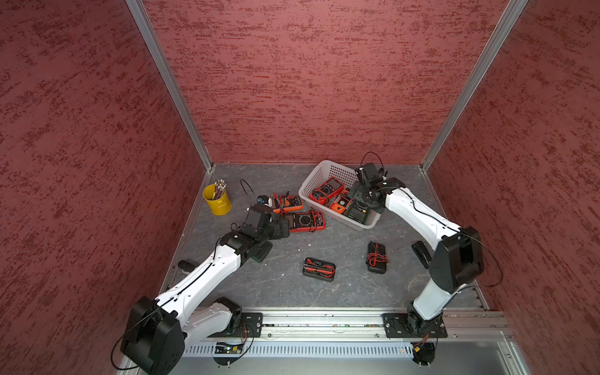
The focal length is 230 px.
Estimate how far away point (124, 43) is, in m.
0.696
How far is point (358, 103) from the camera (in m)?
0.981
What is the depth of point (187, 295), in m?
0.442
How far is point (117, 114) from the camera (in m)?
0.669
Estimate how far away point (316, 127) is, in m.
1.087
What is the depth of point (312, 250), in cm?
92.8
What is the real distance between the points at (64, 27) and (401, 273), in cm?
121.6
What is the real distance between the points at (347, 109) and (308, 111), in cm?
17.3
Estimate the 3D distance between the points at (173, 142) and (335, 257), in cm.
82.1
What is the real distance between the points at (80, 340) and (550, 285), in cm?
124.6
